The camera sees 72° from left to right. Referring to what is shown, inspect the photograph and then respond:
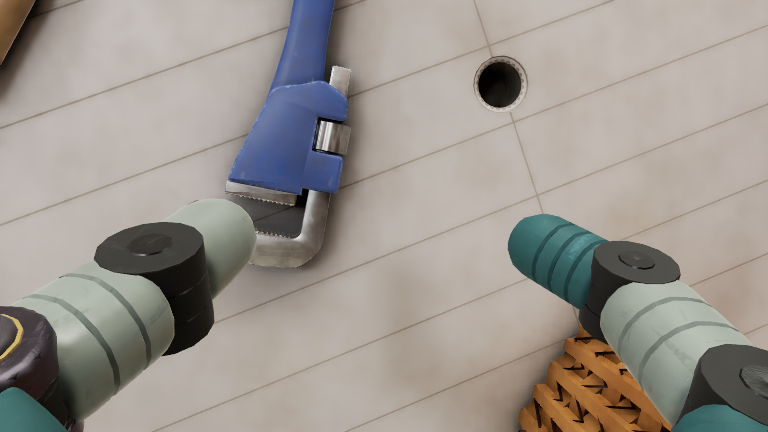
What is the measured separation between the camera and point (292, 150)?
1.218 feet

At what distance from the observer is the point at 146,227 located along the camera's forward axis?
17.2cm

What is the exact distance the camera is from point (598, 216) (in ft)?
1.44

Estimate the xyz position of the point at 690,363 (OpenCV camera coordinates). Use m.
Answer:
(0.076, 0.036, 0.132)

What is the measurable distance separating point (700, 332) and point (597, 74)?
1.096 feet

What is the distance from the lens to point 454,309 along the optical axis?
1.419 ft

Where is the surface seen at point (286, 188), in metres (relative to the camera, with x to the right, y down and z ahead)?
(-0.068, -0.019, 0.374)

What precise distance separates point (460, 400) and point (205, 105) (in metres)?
0.31

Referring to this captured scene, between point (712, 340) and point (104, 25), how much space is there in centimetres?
40.2

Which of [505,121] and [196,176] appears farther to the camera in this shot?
[505,121]

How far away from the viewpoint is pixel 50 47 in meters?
0.37

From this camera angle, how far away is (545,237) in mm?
187

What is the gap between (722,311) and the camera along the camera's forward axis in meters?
0.47

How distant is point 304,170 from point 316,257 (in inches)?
2.95

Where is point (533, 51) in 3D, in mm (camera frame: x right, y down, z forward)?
(117, -128, 416)

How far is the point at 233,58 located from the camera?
0.39 meters

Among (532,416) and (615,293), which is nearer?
(615,293)

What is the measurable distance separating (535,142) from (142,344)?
13.76 inches

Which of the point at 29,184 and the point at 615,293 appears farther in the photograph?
the point at 29,184

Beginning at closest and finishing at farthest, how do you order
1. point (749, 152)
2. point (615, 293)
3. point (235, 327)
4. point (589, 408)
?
point (615, 293)
point (589, 408)
point (235, 327)
point (749, 152)

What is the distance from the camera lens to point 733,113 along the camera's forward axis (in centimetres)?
44.5

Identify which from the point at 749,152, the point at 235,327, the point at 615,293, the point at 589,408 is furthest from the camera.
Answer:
the point at 749,152

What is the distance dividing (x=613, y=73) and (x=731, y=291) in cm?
21.9
